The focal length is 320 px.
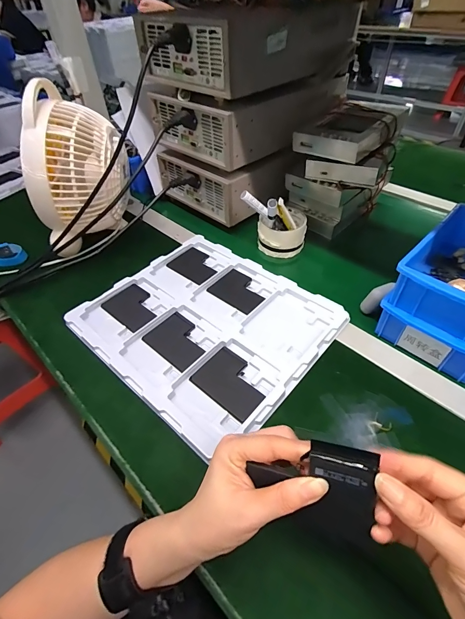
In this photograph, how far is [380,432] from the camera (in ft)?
1.152

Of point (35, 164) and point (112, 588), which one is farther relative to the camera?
point (35, 164)

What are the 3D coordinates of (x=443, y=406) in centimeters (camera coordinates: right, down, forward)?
(24.7, 11.3, 37.5)

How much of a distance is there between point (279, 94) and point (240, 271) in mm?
301

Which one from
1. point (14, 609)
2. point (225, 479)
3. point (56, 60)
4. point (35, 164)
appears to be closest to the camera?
point (225, 479)

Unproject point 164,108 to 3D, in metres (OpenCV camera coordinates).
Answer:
(-0.125, -0.370, 0.588)

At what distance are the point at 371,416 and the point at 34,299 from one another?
51.3cm

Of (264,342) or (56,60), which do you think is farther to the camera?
(56,60)

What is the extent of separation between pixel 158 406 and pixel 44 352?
198 millimetres

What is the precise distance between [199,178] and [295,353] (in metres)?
0.390

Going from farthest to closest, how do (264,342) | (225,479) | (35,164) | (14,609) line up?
(35,164) → (264,342) → (14,609) → (225,479)

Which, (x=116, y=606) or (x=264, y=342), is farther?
(x=264, y=342)

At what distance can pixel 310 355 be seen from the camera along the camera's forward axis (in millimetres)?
411

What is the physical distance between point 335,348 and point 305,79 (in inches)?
18.64

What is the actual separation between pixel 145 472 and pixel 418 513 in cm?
25.8

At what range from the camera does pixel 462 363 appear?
1.228 feet

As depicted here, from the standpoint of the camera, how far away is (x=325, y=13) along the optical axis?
1.760ft

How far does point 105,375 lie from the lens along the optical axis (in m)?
0.407

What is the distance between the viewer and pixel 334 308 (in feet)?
1.522

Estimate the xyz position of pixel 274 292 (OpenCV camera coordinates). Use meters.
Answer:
(0.065, -0.026, 0.498)

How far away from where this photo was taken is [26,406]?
3.718 ft

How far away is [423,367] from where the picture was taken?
0.417 meters

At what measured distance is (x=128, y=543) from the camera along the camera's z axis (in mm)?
263
